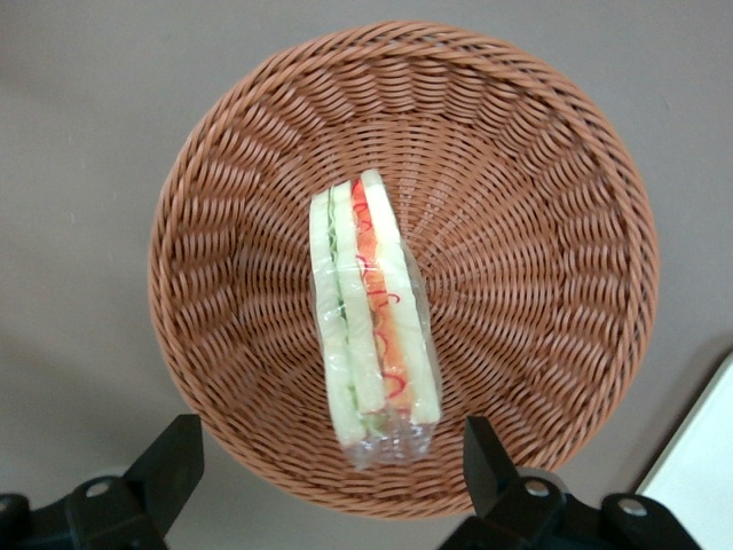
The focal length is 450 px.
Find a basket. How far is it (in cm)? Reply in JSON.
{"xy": [540, 159], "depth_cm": 26.3}
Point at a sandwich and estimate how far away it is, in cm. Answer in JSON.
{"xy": [373, 316], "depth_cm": 21.5}
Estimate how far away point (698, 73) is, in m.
0.273
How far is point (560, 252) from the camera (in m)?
0.288
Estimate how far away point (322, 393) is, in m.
0.315
